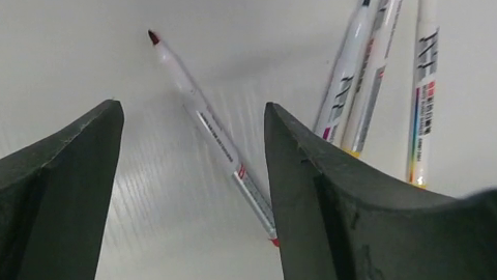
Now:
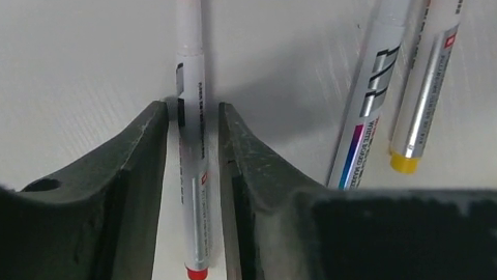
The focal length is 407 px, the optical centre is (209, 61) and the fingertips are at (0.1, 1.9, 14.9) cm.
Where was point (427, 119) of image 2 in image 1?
[366, 125]
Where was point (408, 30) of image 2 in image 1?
[357, 66]
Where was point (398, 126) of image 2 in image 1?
[347, 130]
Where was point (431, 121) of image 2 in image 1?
[368, 127]
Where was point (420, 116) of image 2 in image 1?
[362, 123]
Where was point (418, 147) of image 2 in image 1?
[360, 144]
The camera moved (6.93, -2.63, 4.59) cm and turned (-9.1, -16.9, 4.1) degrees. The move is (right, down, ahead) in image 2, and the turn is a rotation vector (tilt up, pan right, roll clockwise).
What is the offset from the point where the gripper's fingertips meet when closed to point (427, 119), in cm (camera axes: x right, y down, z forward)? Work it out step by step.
In image 1: (366, 125)
Lens distortion: small
Corrected for the turn = (366, 125) rotated by (9.1, 16.9, -4.1) degrees = (527, 47)
Parallax in x = 527 − 427 = 100 px
Pixels from centre = 527 − 209 = 318 px
Depth = (focal length × move right − pixels from centre × move ahead) / parallax = (407 × 6.93 − 318 × 4.59) / 100 = (2820.51 − 1459.62) / 100 = 1360.89 / 100 = 13.6 cm
Right of the camera = (x − centre x) × depth / focal length = (427 − 209) × 13.6 / 407 = 7.3 cm
Down from the camera = (y − centre y) × depth / focal length = (119 − 61) × 13.6 / 407 = 1.9 cm
From the fingertips = (right, down, depth) − fingertips = (7.3, 1.9, 13.6) − (0.1, 1.9, 14.9) = (7.2, 0.0, -1.3) cm
Between the fingers? no
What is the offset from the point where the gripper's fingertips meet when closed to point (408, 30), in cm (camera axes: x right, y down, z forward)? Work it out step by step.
In image 1: (357, 66)
Lens distortion: small
Corrected for the turn = (357, 66) rotated by (9.1, 16.9, -4.1) degrees = (515, -22)
Parallax in x = 515 − 408 = 107 px
Pixels from centre = 515 − 209 = 306 px
Depth = (focal length × move right − pixels from centre × move ahead) / parallax = (407 × 6.93 − 306 × 4.59) / 107 = (2820.51 − 1404.54) / 107 = 1415.97 / 107 = 13.2 cm
Right of the camera = (x − centre x) × depth / focal length = (408 − 209) × 13.2 / 407 = 6.5 cm
Down from the camera = (y − centre y) × depth / focal length = (30 − 61) × 13.2 / 407 = -1.0 cm
From the fingertips = (right, down, depth) − fingertips = (6.5, -1.0, 13.2) − (0.1, 1.9, 14.9) = (6.4, -2.9, -1.7) cm
Between the fingers? no
